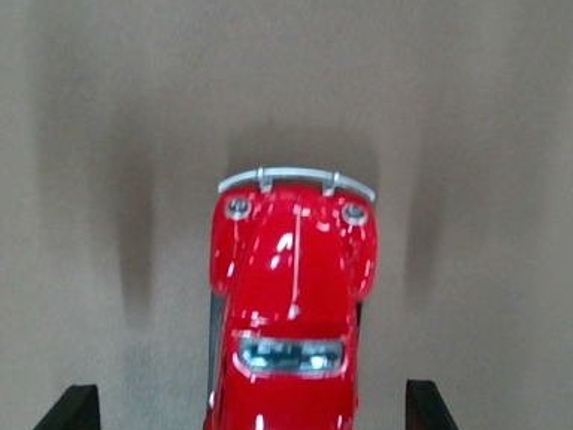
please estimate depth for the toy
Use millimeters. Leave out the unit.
150
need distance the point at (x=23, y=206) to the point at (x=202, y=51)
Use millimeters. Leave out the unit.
69
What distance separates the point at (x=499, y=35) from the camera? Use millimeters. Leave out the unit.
163
